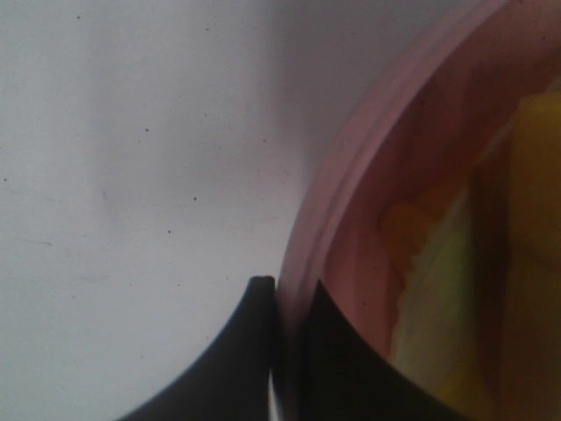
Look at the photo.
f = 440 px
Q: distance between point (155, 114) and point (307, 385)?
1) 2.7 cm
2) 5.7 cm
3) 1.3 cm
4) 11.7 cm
4) 11.7 cm
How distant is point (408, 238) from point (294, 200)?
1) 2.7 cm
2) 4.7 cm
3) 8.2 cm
3) 8.2 cm
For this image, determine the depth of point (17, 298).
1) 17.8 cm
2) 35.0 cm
1) 17.8 cm
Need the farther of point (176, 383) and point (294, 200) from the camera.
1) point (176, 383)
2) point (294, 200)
2) point (294, 200)
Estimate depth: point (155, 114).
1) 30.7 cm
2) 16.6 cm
2) 16.6 cm
